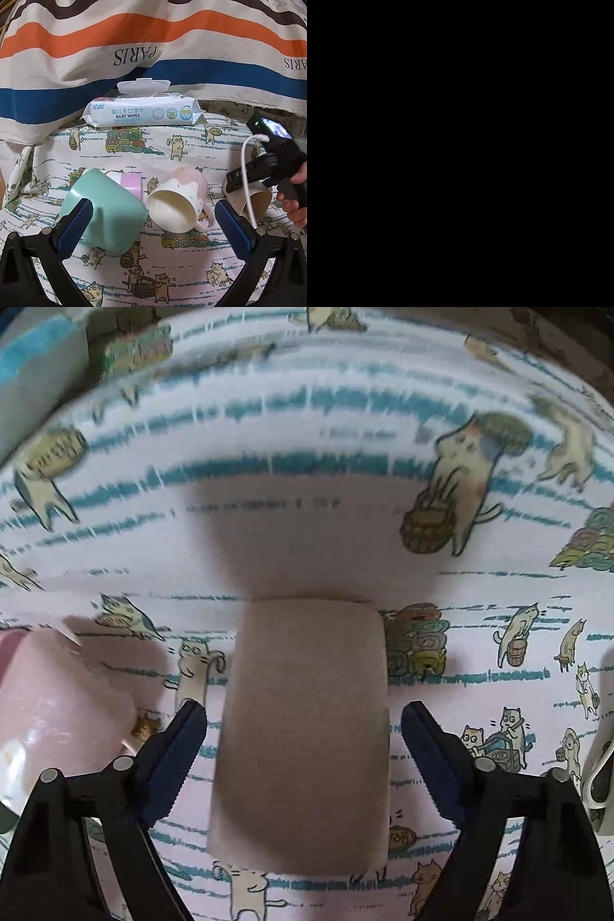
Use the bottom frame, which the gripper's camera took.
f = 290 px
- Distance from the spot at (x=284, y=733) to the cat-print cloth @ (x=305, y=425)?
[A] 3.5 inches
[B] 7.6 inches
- [A] 3.5 inches
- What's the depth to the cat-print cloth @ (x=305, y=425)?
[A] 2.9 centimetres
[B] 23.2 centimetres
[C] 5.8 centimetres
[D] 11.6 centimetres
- [C] 5.8 centimetres
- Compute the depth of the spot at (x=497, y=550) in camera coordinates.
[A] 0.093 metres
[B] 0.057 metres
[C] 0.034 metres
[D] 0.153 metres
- [A] 0.093 metres
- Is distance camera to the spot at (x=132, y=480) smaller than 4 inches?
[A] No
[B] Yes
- [B] Yes
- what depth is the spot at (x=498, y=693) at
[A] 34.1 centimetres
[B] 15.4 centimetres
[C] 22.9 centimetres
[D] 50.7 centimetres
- [B] 15.4 centimetres
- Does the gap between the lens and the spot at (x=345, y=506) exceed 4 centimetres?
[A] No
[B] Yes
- [B] Yes
